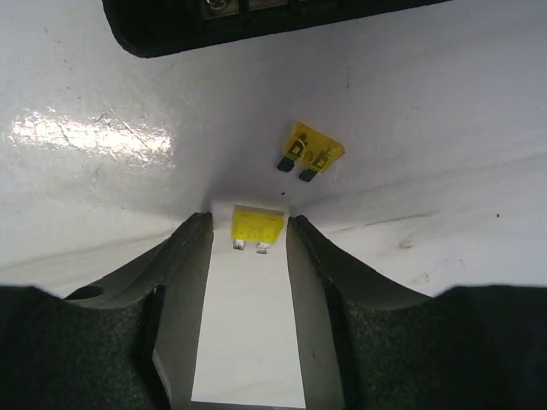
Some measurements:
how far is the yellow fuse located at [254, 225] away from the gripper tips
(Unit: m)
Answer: 0.005 m.
